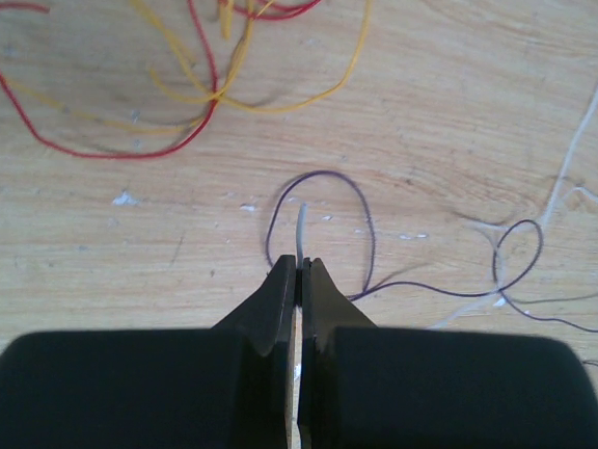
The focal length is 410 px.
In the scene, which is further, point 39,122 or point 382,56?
point 382,56

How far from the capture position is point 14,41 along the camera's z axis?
183mm

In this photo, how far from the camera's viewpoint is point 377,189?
0.27 meters

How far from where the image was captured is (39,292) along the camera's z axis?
201 mm

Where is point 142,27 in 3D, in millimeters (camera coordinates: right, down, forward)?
(-79, -99, 203)

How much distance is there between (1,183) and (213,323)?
0.13m

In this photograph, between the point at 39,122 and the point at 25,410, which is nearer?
the point at 25,410

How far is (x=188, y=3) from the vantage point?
20.9 centimetres

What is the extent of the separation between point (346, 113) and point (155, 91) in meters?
0.11

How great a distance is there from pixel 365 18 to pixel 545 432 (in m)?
0.27

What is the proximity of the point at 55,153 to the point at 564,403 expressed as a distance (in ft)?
0.72

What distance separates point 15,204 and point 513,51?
0.34 metres

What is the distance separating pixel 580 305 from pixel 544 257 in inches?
3.04

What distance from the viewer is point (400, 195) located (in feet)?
0.92

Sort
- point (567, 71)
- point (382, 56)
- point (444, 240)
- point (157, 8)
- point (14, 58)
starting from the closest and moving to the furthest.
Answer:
point (14, 58) < point (157, 8) < point (382, 56) < point (444, 240) < point (567, 71)

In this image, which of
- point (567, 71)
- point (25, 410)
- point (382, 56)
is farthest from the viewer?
point (567, 71)

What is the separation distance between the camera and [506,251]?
331mm

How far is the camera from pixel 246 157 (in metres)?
0.23

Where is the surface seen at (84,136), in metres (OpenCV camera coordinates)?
(-0.106, -0.043, 0.199)

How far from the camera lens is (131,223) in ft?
0.70

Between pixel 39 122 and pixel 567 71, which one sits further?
pixel 567 71

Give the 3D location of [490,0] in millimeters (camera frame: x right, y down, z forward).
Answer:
(138, -161, 288)

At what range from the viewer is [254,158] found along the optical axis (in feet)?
0.77
